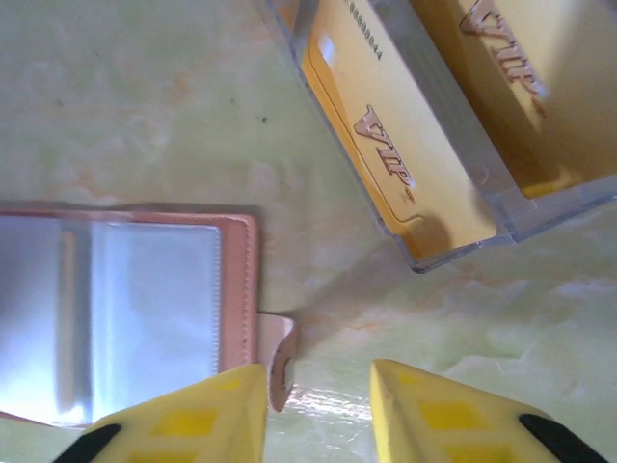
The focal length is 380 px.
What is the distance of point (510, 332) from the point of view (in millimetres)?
136

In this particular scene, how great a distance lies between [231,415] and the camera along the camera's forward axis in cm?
6.6

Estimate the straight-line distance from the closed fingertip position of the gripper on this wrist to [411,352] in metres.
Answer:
0.064

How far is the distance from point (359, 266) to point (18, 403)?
186 mm

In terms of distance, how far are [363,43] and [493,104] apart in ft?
0.131

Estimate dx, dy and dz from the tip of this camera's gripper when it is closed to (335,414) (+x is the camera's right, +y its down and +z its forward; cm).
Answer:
(0.8, 3.8, 5.9)

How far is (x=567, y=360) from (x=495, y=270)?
0.130 feet

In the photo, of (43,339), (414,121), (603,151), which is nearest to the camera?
(603,151)

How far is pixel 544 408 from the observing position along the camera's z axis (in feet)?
0.440

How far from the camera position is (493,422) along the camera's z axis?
6.2 cm

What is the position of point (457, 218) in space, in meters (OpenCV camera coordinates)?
(0.040, -0.004, 0.102)

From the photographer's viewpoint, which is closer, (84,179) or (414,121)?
(414,121)

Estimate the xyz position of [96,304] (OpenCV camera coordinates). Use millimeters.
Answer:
(-100, 34, 173)

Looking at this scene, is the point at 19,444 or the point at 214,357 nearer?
the point at 214,357

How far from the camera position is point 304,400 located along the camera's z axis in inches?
6.11

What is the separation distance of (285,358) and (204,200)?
7.5cm

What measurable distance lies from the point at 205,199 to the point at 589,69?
0.137 m

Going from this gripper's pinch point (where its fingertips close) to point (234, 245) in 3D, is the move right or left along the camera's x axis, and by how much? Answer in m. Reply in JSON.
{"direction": "left", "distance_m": 0.034}

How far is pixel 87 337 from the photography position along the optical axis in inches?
7.06

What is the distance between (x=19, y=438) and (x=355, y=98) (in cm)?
23.4

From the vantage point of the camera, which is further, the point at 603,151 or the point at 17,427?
the point at 17,427

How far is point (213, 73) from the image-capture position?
16.2 cm

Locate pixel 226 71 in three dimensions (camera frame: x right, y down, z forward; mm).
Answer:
(-36, -69, 160)

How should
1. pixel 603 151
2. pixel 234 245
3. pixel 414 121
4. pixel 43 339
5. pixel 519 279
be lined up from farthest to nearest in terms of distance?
pixel 43 339 → pixel 234 245 → pixel 519 279 → pixel 414 121 → pixel 603 151

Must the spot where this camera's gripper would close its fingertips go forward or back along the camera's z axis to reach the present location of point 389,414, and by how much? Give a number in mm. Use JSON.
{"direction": "back", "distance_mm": 19}

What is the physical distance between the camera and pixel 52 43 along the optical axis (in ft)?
0.595

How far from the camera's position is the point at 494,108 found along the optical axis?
104 millimetres
